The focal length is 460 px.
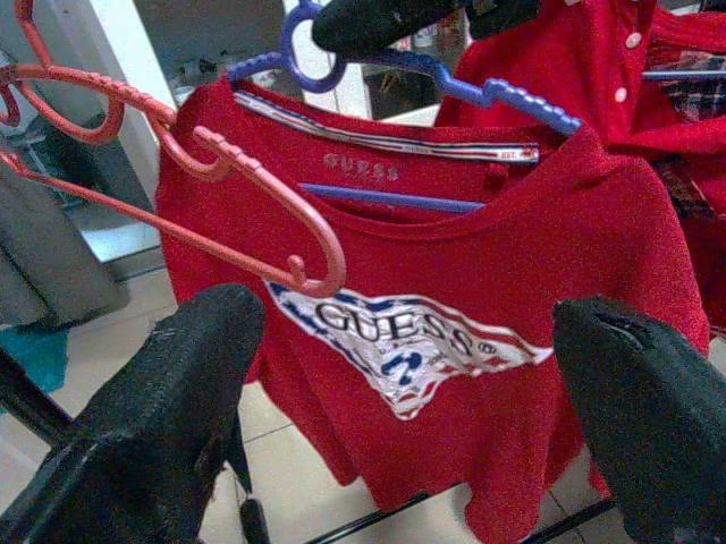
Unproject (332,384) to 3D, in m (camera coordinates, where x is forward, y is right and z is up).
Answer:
(0.473, -0.038, -0.119)

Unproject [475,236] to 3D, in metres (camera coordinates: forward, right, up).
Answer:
(0.281, 0.066, 0.021)

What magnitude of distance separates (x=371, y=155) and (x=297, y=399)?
0.341m

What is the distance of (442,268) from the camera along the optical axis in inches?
12.17

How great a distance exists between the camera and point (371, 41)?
20.7 cm

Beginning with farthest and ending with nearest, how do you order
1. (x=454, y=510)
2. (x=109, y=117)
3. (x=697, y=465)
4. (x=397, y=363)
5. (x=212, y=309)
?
(x=454, y=510) → (x=397, y=363) → (x=109, y=117) → (x=212, y=309) → (x=697, y=465)

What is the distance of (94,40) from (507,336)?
0.891 metres

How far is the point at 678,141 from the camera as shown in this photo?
15.54 inches

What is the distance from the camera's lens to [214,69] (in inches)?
37.26

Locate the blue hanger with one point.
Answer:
(454, 85)

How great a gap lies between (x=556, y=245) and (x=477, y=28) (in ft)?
0.416

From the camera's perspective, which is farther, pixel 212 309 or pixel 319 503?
pixel 319 503

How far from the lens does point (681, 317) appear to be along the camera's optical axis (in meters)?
0.244

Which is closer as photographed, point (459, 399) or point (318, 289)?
point (318, 289)

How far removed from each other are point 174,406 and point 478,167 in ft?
0.772

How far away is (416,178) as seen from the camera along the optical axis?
28.1 cm

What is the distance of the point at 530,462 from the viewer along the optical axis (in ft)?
1.460

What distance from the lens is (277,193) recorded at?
0.185m
